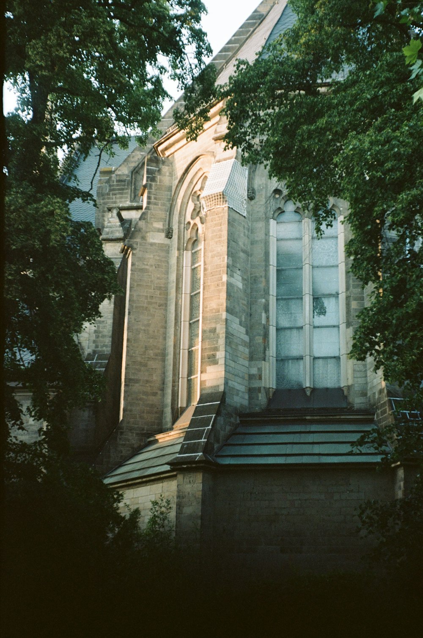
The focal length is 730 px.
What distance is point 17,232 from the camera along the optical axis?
10766 millimetres

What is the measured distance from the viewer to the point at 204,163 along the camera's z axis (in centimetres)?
1767

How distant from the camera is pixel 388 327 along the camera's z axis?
33.6 ft

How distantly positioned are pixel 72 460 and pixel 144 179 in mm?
7265

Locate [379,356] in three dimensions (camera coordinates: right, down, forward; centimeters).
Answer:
(245, 54, 1057)

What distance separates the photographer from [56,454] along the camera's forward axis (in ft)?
37.1

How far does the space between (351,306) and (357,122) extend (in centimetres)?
519

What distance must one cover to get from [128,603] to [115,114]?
337 inches

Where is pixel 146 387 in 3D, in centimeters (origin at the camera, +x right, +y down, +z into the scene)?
(-151, 160, 1694)

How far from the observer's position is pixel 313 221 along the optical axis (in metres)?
16.5

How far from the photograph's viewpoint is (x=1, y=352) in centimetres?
326

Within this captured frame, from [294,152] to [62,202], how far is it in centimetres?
397

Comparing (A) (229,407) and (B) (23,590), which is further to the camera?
(A) (229,407)

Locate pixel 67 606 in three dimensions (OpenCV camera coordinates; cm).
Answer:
(-172, 342, 866)

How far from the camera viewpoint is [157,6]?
1327 centimetres

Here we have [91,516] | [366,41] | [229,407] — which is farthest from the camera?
[229,407]

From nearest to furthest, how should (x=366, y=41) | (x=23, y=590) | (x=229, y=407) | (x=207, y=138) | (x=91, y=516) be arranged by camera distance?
(x=23, y=590)
(x=91, y=516)
(x=366, y=41)
(x=229, y=407)
(x=207, y=138)

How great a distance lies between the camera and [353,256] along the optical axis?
11.5m

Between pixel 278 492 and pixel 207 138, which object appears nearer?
pixel 278 492

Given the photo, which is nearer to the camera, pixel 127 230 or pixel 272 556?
pixel 272 556

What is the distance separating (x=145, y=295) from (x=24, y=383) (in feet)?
22.0

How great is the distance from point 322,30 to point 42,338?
6.72 m

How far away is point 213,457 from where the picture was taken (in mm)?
13680
